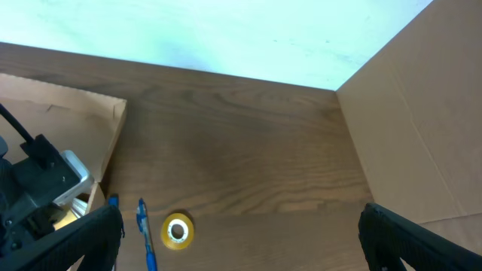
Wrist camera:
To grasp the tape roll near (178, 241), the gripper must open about 2.1 in.
